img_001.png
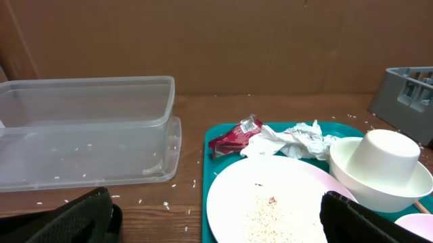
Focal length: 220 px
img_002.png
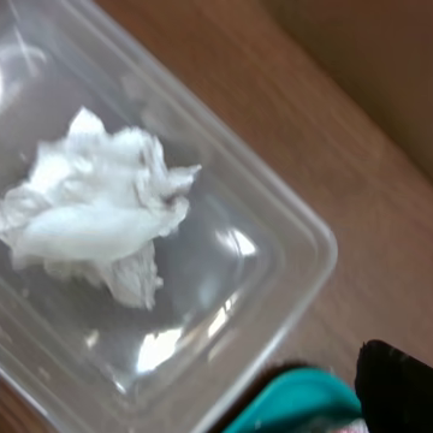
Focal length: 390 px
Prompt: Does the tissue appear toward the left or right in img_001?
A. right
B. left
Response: A

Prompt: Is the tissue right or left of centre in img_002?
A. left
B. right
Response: A

